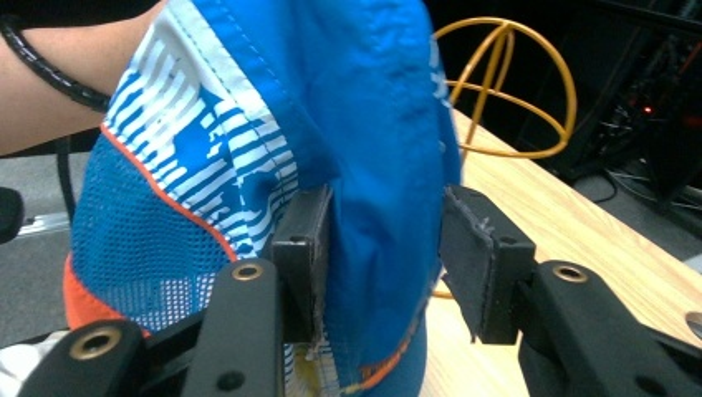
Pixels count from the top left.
**Question:** How far away from the viewer does point (33, 191) sit? A rough figure will do.
**Answer:** About 132 cm.

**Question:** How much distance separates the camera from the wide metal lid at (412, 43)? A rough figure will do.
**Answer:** I don't see the wide metal lid anywhere in the frame.

**Question:** Distance of the blue cloth at (249, 166) from the lens? A rough figure will do.
**Answer:** About 10 cm.

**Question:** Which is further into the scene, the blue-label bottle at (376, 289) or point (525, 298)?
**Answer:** I can't spot any blue-label bottle.

